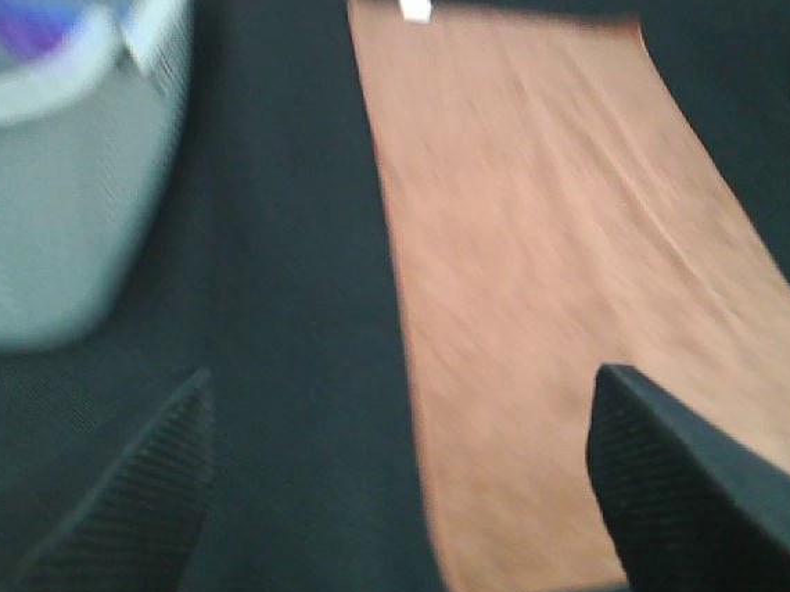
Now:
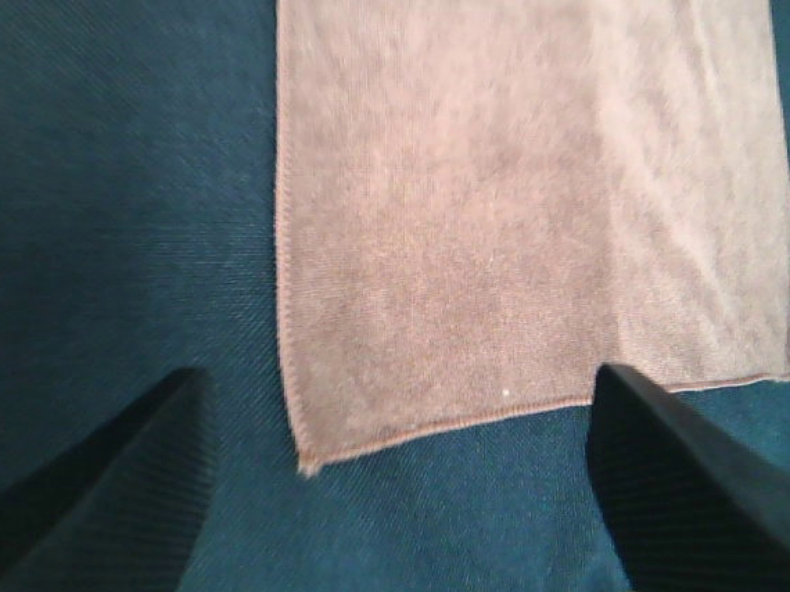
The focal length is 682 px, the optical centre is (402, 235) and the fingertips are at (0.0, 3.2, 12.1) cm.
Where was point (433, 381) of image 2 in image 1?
[554, 561]
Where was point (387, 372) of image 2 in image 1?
[518, 554]
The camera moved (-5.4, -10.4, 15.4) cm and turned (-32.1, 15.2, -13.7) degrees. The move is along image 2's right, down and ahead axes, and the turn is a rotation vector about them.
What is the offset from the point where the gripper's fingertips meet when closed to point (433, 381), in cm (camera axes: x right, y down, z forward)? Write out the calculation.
In image 1: (554, 561)
Lens distortion: small
With the camera's turn undone = (554, 561) rotated by (32.1, -15.2, 13.7) degrees = (333, 159)
Shift in y = 159 − 381 = -222 px
Pixels from centre = 159 − 235 = -76 px
Depth = (focal length × move down − pixels from centre × move ahead) / shift = (682 × (-10.4) − (-76) × 15.4) / (-222) = (-7092.8 − (-1170.4)) / (-222) = -5922.4 / (-222) = 26.7 cm
Right of the camera = (x − centre x) × depth / focal length = (433 − 402) × 26.7 / 682 = 1.2 cm
Down from the camera = (y − centre y) × depth / focal length = (381 − 235) × 26.7 / 682 = 5.7 cm
From the fingertips = (right, down, depth) − fingertips = (1.2, 5.7, 26.7) − (0.0, 3.2, 12.1) = (1.2, 2.5, 14.6) cm
Between the fingers? no
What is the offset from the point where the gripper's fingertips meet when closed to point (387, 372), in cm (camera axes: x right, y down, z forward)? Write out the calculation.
In image 1: (518, 554)
Lens distortion: small
With the camera's turn undone = (518, 554) rotated by (32.1, -15.2, 13.7) degrees = (303, 147)
Shift in y = 147 − 372 = -225 px
Pixels from centre = 147 − 235 = -88 px
Depth = (focal length × move down − pixels from centre × move ahead) / shift = (682 × (-10.4) − (-88) × 15.4) / (-225) = (-7092.8 − (-1355.2)) / (-225) = -5737.6 / (-225) = 25.5 cm
Right of the camera = (x − centre x) × depth / focal length = (387 − 402) × 25.5 / 682 = -0.6 cm
Down from the camera = (y − centre y) × depth / focal length = (372 − 235) × 25.5 / 682 = 5.1 cm
From the fingertips = (right, down, depth) − fingertips = (-0.6, 5.1, 25.5) − (0.0, 3.2, 12.1) = (-0.6, 1.9, 13.4) cm
Between the fingers? no
